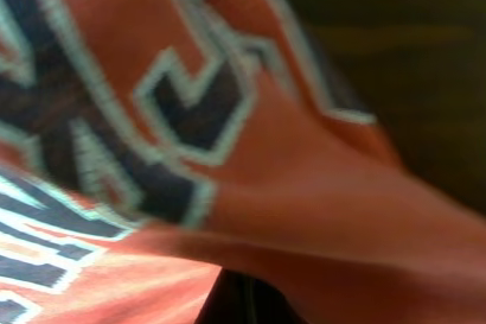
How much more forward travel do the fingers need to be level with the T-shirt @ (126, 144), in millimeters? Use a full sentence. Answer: The approach-axis offset between the TCP and the T-shirt @ (126, 144) is 7 millimeters.
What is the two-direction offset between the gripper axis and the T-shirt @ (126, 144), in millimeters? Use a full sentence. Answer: The alignment correction needed for the T-shirt @ (126, 144) in gripper coordinates is 26 millimeters to the left and 36 millimeters up.
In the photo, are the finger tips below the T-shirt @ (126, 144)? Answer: Yes.
